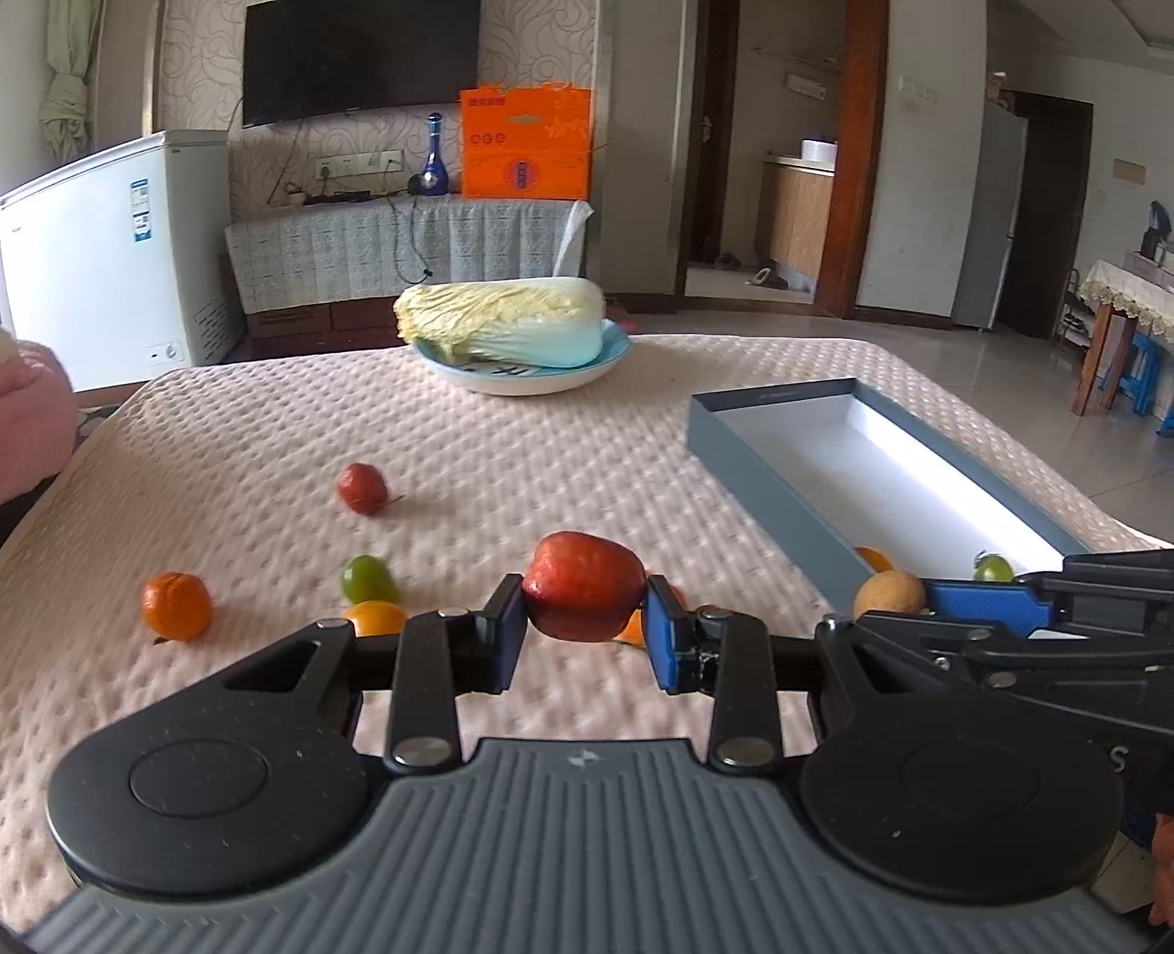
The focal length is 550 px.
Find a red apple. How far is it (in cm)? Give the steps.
Location: (584, 585)
Edge pixels: (526, 571), (638, 608)
Span in pixels = √((638 − 526)² + (608 − 571)²) = 118 px
Real span ≈ 3.2 cm
Distance from the camera = focal length × real span / span in pixels = 550 × 3.2 / 118 = 14.9 cm
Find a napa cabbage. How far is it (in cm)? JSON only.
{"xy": [507, 327], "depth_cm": 47.1}
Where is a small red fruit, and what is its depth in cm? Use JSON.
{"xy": [362, 489], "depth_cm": 30.8}
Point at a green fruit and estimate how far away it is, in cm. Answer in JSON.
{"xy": [365, 578], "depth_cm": 24.6}
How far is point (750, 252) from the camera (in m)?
3.510
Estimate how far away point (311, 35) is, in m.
1.365
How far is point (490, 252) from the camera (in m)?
1.678
